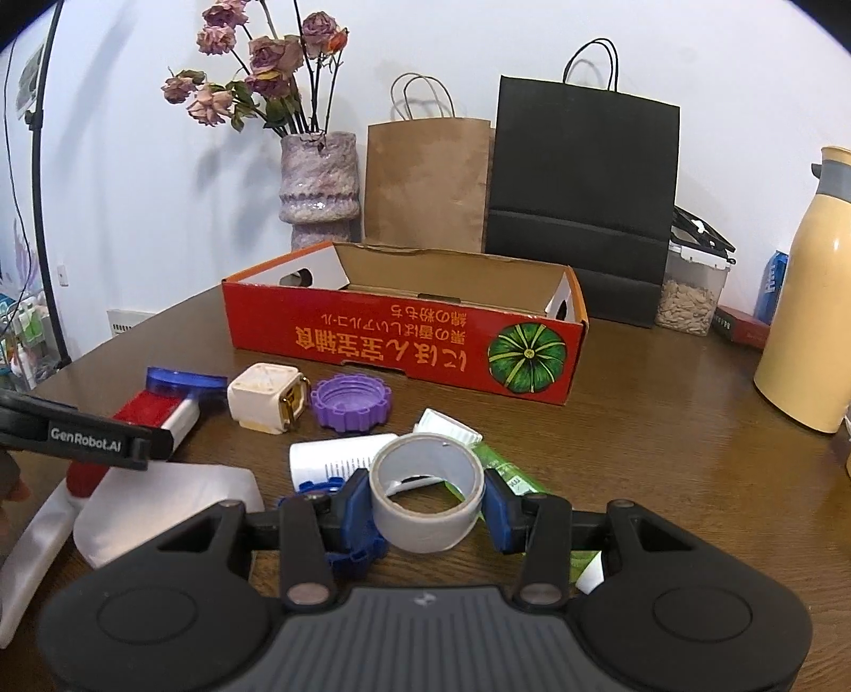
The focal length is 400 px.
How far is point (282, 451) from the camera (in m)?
0.239
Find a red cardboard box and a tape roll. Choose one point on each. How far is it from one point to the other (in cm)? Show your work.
Red cardboard box: at (500, 325), depth ≈ 28.2 cm
Tape roll: at (418, 452), depth ≈ 14.9 cm
Offset in the image plane ≈ 8.9 cm
Depth offset = 28.2 - 14.9 = 13.3 cm
Total distance = √(offset in the image plane² + depth offset²) = √(8.9² + 13.3²) = 16.0 cm
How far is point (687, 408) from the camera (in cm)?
30.7
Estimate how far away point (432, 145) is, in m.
0.514
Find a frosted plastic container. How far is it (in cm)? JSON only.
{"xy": [695, 274], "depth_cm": 45.2}
